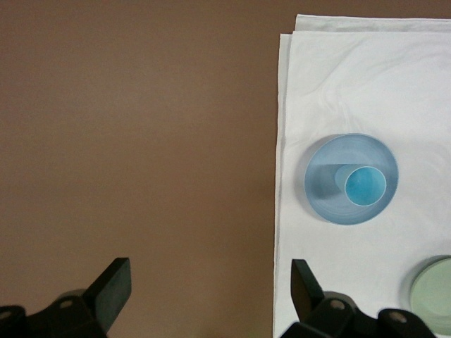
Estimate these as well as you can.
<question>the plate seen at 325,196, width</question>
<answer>roughly 19.9 cm</answer>
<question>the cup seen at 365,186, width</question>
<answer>roughly 9.9 cm</answer>
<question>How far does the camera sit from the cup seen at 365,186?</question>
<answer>roughly 54.1 cm</answer>
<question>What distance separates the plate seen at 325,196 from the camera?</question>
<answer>roughly 59.0 cm</answer>
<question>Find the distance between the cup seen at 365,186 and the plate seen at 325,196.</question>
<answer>roughly 8.3 cm</answer>
